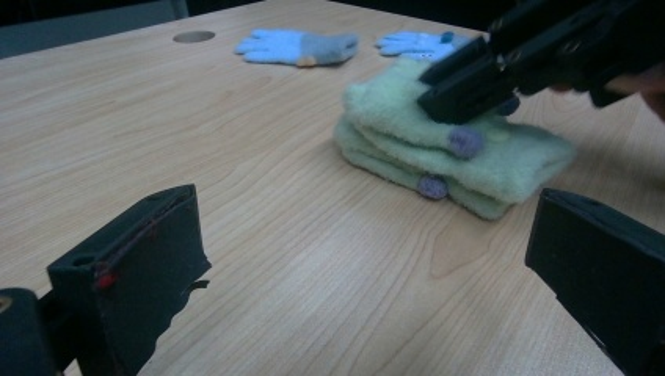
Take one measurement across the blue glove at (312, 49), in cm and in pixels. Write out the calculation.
Actual span ≈ 12.6 cm
Opposite edges: (241, 43), (355, 53)
Span in pixels = sqrt((355 - 241)^2 + (53 - 43)^2) = 114 px
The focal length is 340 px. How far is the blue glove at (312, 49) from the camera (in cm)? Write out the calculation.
Depth = focal length * actual span / span in pixels = 340 * 12.6 / 114 = 37.6 cm
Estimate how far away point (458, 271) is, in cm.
15.1
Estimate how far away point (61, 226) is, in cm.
17.2
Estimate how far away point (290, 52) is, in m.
0.344
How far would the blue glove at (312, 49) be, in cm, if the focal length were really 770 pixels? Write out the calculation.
Depth = focal length * actual span / span in pixels = 770 * 12.6 / 114 = 85.1 cm
